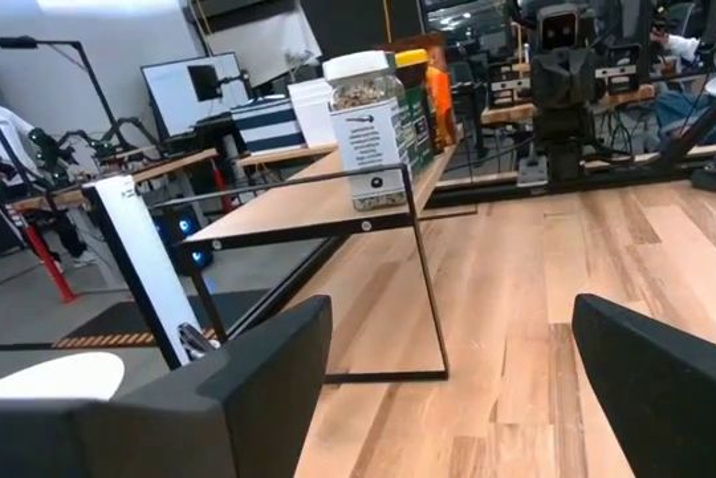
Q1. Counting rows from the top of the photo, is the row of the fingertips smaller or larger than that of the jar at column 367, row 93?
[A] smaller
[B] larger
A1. [B]

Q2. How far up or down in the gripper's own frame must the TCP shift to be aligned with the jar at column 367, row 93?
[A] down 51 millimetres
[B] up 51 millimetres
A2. [B]

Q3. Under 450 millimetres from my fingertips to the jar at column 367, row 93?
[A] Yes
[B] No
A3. [A]

